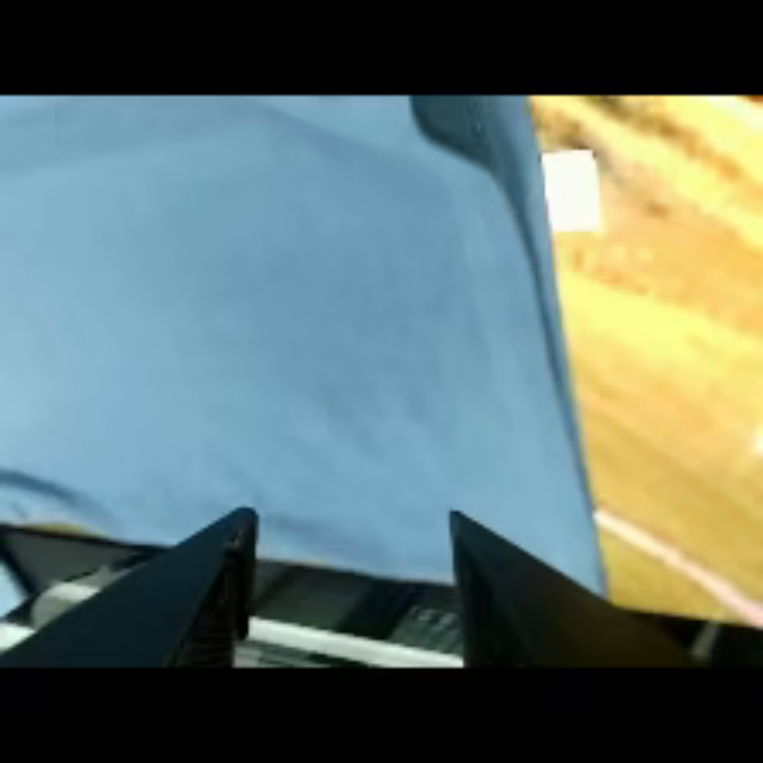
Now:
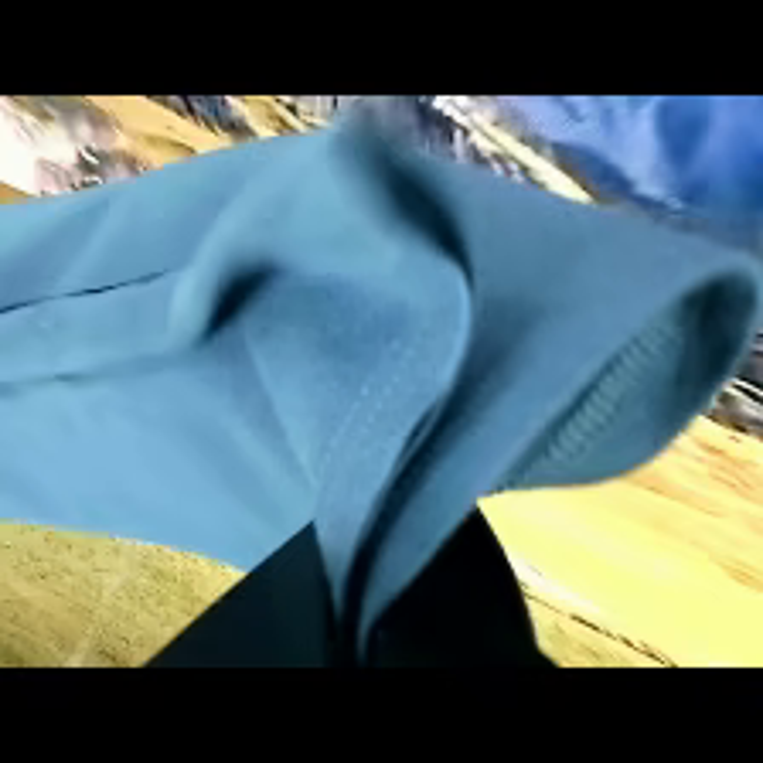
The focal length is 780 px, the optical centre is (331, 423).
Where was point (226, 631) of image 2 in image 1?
on the gripper
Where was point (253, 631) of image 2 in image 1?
on the gripper
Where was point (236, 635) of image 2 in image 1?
on the gripper
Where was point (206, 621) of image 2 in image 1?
on the gripper
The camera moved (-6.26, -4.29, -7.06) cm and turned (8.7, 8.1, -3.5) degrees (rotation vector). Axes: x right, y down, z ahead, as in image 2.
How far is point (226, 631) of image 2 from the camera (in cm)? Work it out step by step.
Same point in image 1: it moves with the camera, so can't triangulate
Estimated depth: about 10.7 cm
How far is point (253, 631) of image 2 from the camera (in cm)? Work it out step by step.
Same point in image 1: it moves with the camera, so can't triangulate
Estimated depth: about 10.6 cm
